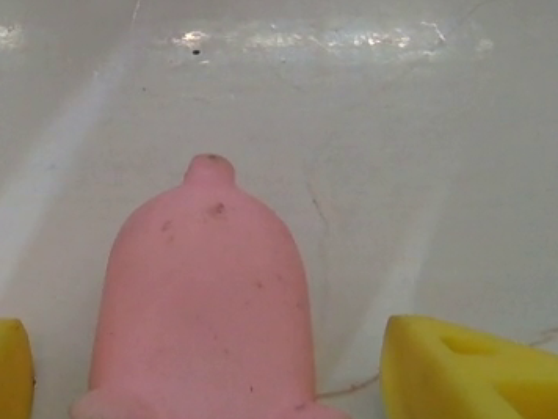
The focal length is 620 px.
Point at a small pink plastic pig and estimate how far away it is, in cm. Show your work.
Location: (199, 405)
Endpoints: (91, 372), (308, 303)
Size in the image = √((308 - 91)² + (372 - 303)²) = 228 px
Real size ≈ 2.9 cm
Depth = focal length × real size / size in the image = 620 × 2.9 / 228 = 7.9 cm
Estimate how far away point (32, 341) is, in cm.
9.7
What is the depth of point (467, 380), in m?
0.069
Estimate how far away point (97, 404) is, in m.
0.071
